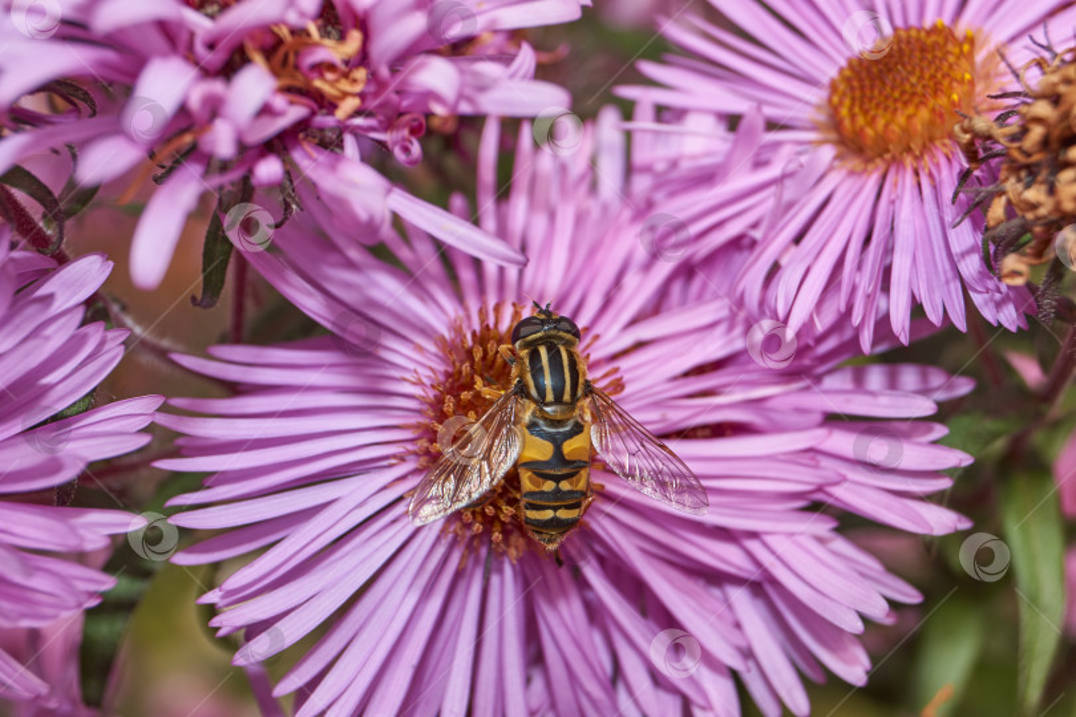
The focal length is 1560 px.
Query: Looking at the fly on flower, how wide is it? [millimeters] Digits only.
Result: 13
